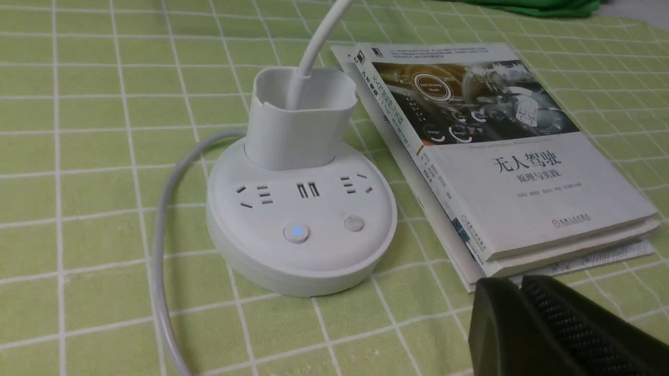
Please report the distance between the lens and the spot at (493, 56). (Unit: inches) 20.2 in or so.
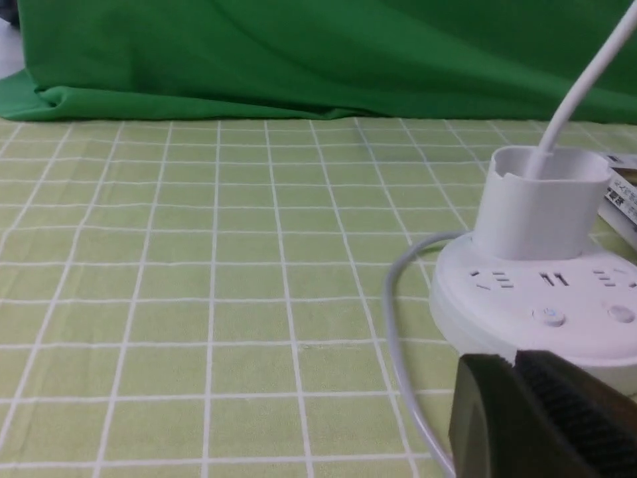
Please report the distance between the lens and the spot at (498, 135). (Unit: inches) 24.3 in or so.
